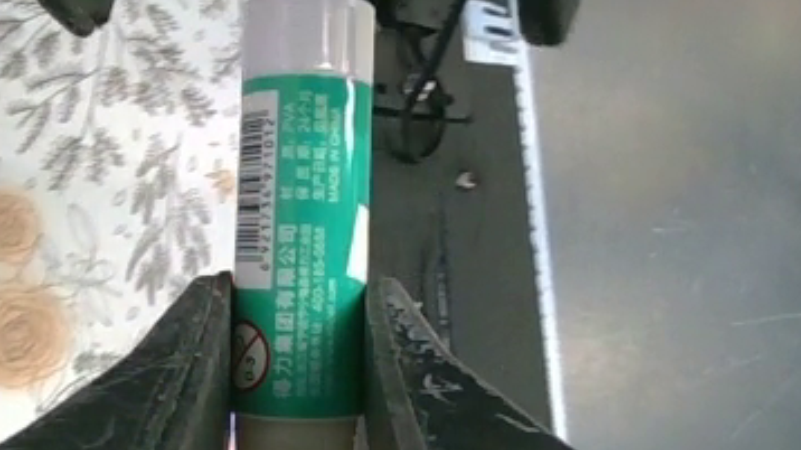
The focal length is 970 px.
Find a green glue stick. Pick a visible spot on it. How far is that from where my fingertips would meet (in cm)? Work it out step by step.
Where the fingertips would meet: at (297, 300), depth ≈ 14.9 cm
Green glue stick: at (296, 359), depth ≈ 13.1 cm
Ahead = object depth − fingertip depth = 13.1 − 14.9 = -1.8 cm
Right of the fingertips ≈ 0.0 cm
Down from the fingertips ≈ 0.6 cm
Distance = √(ahead² + right² + down²) = √((-1.8)² + 0.0² + 0.6²) = 1.9 cm
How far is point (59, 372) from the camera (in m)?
0.368
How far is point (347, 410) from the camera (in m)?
0.133
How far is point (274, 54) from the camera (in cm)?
13.7
